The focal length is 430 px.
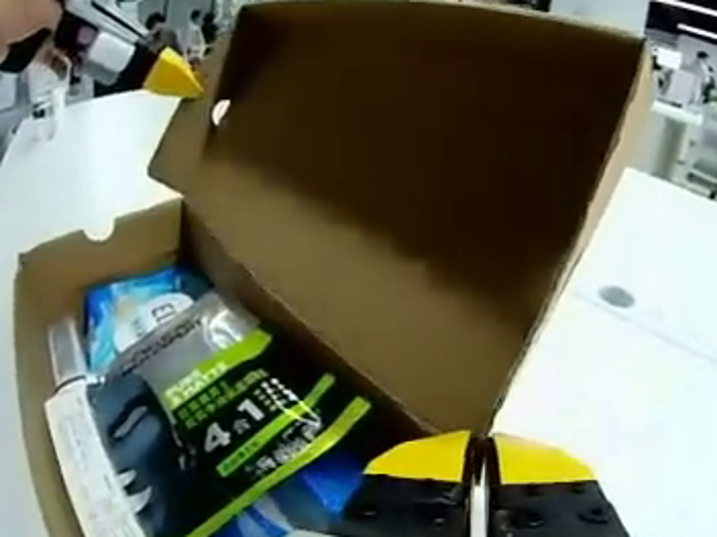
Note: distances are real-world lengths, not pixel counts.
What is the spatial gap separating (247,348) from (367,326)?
8.0cm

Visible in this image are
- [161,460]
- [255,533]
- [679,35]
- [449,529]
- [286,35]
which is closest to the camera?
[449,529]

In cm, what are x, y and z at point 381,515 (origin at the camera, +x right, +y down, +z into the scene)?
(0.1, 4.5, 7.0)

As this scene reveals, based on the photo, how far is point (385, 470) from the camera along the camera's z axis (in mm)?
87

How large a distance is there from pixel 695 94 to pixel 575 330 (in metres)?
5.534

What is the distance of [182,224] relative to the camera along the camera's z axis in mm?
335

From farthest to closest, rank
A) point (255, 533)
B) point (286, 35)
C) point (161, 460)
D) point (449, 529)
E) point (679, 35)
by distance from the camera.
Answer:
1. point (679, 35)
2. point (286, 35)
3. point (161, 460)
4. point (255, 533)
5. point (449, 529)

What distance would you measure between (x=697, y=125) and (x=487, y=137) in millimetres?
3109

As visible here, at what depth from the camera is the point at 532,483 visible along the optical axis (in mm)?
76

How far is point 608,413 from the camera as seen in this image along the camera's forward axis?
0.851 feet

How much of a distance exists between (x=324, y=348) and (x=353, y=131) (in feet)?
0.356

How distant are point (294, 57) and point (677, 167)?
3247 mm

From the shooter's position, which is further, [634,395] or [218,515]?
[634,395]

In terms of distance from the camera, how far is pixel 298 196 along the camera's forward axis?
0.234 metres

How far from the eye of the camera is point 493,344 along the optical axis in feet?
0.503

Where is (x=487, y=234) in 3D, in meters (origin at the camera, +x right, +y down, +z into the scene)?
(0.050, -0.013, 0.161)

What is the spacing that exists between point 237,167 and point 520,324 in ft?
0.694

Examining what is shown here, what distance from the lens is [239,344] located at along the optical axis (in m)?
0.234

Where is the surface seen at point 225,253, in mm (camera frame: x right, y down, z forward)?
(-88, -8, 272)

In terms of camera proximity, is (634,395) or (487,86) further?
(634,395)

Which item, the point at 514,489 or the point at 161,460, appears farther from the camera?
the point at 161,460

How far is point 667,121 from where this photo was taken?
2.322 m

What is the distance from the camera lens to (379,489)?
80 mm
